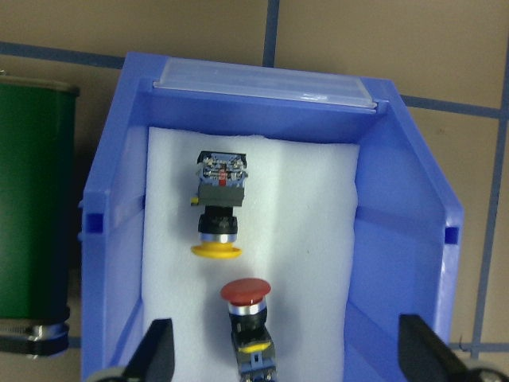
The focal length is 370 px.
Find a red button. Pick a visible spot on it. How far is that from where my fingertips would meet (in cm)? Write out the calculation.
Where the fingertips would meet: pixel (283, 324), depth ≈ 16.0 cm
Red button: pixel (242, 292), depth ≈ 27.6 cm
Forward = object depth − fingertip depth = 27.6 − 16.0 = 11.6 cm
Right of the fingertips ≈ -2.2 cm
Down from the fingertips ≈ 1.8 cm
Total distance = √(forward² + right² + down²) = √(11.6² + (-2.2)² + 1.8²) = 11.9 cm
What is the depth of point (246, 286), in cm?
28.5
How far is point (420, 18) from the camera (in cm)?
33.9
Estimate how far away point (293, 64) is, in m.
0.325
